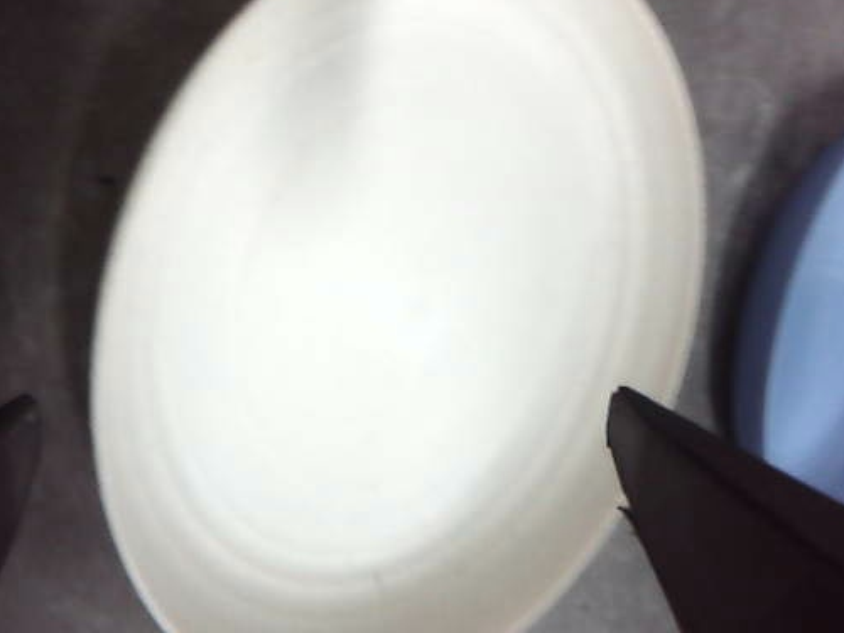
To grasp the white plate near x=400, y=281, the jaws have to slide right.
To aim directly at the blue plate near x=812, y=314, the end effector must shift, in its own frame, down.
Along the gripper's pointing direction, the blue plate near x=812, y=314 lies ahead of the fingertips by 8.4 in.
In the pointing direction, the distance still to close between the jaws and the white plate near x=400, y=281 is 3.7 in.
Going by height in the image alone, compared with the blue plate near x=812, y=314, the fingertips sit lower.
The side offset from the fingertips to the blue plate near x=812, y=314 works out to 8.8 in right.
